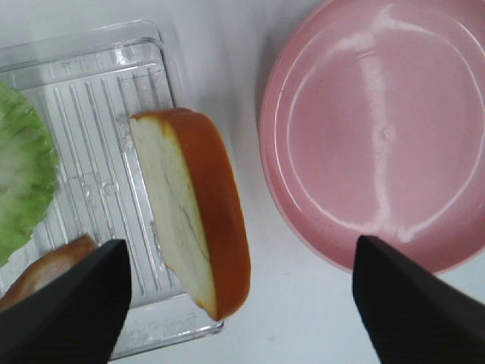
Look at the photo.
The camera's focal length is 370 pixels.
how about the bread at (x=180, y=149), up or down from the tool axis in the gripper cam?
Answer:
Up, as the camera sees it.
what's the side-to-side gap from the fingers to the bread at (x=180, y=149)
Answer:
2.4 centimetres to the left, more or less.
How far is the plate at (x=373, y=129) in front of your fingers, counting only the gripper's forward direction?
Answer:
17.3 centimetres.
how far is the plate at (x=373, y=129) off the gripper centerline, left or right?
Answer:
I'd say 10.3 centimetres to the right.
